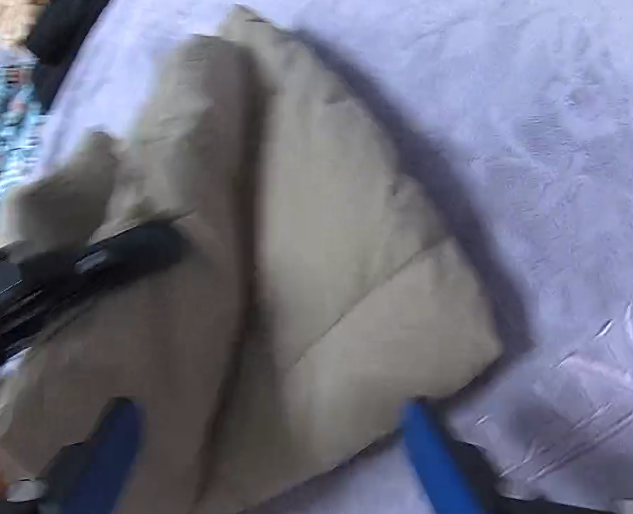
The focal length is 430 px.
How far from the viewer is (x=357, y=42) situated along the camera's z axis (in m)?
0.235

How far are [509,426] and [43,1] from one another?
1.107m

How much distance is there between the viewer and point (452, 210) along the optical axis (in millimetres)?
191

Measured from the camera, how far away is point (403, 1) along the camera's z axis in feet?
0.706

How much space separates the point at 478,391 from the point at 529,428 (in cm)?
2.9

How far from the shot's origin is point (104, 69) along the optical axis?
0.501 m

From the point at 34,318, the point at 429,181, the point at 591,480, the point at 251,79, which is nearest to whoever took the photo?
the point at 591,480

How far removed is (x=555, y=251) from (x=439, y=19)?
0.135 meters

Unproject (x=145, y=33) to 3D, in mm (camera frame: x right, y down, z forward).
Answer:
(-193, -272, 433)

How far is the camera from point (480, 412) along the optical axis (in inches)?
6.60

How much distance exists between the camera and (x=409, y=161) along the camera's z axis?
0.682 feet

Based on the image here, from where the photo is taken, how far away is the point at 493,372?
0.549 feet

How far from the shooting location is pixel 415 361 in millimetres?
166

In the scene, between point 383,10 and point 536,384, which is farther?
point 383,10

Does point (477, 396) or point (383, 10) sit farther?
point (383, 10)

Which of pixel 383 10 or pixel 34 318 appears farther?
pixel 383 10

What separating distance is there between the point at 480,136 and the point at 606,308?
0.094 metres

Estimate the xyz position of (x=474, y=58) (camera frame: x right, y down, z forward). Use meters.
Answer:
(0.080, -0.099, 0.188)

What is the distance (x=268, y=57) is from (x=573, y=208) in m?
0.190

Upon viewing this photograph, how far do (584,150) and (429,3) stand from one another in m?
0.118

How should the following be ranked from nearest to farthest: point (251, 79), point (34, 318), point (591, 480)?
point (591, 480), point (34, 318), point (251, 79)

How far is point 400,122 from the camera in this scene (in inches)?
8.39

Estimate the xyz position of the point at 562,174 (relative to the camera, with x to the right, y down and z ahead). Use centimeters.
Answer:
(10.5, -3.7, 15.9)
